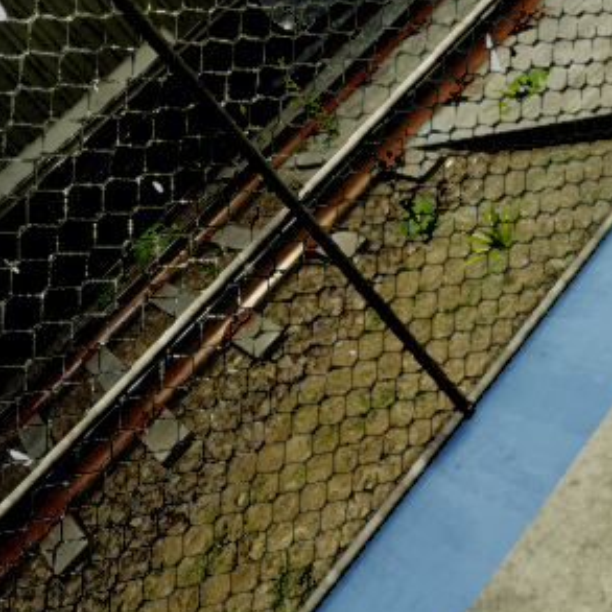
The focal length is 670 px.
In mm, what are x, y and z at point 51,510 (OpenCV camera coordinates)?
(-1476, 1169, 3824)

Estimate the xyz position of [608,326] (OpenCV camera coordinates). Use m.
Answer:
(1.04, 0.06, 2.39)

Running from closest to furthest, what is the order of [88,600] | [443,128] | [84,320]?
[88,600], [443,128], [84,320]

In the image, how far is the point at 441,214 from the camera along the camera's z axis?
12.8ft

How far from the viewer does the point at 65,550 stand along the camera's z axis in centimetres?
354

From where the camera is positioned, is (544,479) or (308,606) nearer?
(544,479)

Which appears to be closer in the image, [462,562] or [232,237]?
[462,562]

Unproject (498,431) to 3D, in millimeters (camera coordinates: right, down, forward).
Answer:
(653, 424, 2372)

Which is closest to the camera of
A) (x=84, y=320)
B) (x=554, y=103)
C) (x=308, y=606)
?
(x=308, y=606)

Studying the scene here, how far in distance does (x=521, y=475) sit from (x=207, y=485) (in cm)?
172

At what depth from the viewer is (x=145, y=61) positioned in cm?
769

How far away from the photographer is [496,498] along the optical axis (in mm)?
2179

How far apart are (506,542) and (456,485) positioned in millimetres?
301

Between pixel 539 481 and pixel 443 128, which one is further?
pixel 443 128

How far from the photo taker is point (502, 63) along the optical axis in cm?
460

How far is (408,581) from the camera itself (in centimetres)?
216

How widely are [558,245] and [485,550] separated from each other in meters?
1.47

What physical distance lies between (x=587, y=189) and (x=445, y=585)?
6.44ft

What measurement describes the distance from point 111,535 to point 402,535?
6.21 ft

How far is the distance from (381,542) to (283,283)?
2.29 meters

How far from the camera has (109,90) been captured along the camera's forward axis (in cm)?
756

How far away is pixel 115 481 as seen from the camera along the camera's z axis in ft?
12.7

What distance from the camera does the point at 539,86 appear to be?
3.91 metres
